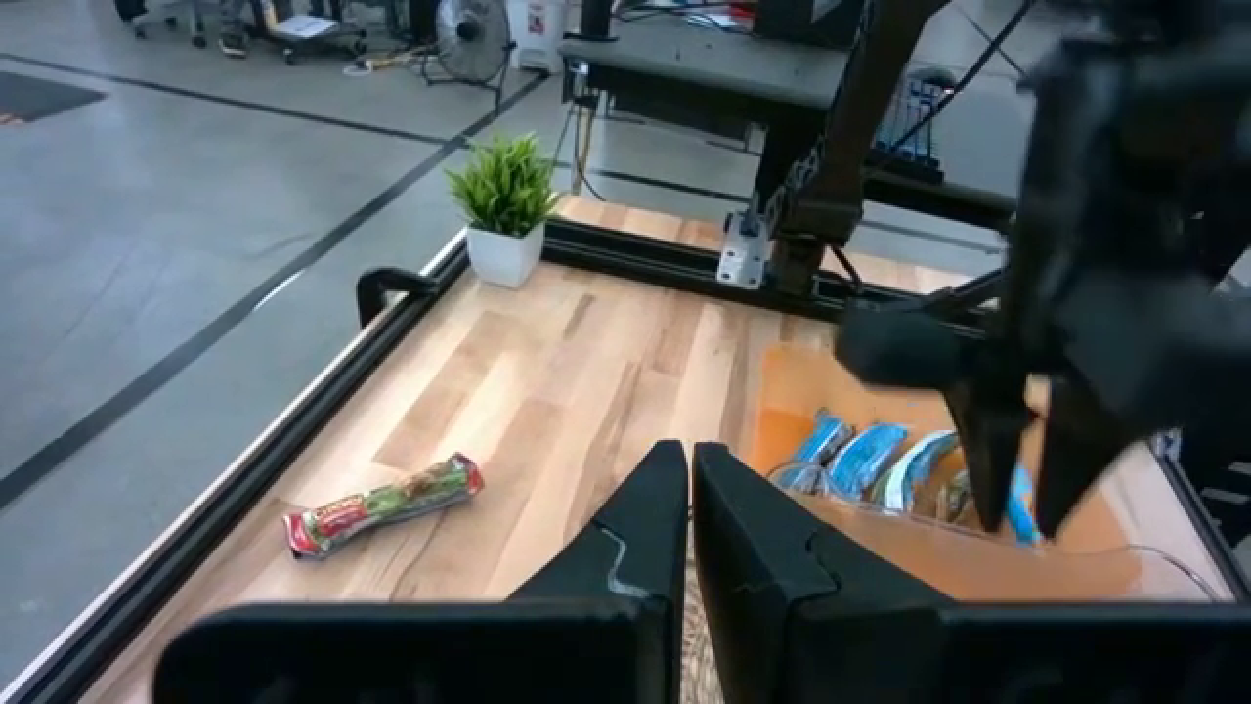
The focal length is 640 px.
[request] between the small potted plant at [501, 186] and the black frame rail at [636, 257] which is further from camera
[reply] the black frame rail
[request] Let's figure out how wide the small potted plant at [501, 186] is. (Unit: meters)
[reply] 0.093 m
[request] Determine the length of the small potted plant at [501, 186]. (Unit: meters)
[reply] 0.144 m
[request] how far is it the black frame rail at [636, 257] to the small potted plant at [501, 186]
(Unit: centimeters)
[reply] 19.2 cm
